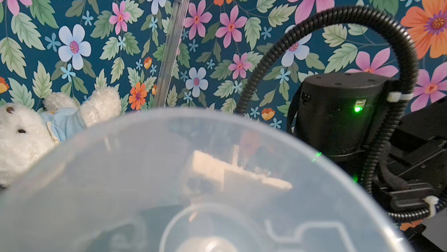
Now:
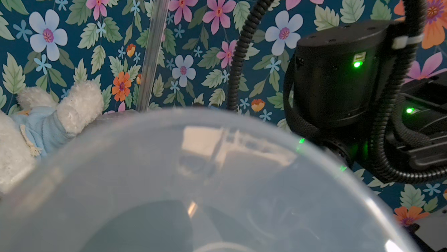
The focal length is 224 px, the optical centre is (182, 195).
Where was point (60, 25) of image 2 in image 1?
[85, 38]
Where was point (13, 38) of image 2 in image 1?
[44, 48]
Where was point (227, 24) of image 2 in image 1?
[238, 39]
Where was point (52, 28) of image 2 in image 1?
[78, 41]
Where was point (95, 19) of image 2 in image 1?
[117, 34]
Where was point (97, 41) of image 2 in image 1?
[117, 53]
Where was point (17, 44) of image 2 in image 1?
[47, 54]
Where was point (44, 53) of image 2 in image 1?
[70, 62]
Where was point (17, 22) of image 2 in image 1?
[49, 35]
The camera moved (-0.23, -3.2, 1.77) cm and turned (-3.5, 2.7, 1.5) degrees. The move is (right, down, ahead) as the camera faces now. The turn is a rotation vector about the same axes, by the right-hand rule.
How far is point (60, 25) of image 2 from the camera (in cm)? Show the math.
Same point in image 1: (85, 38)
Lens distortion: small, but non-square pixels can throw off triangulation
Depth ~ 48.3 cm
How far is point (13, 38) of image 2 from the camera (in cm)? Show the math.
Same point in image 1: (44, 48)
Lens distortion: small, but non-square pixels can throw off triangulation
Depth ~ 42.7 cm
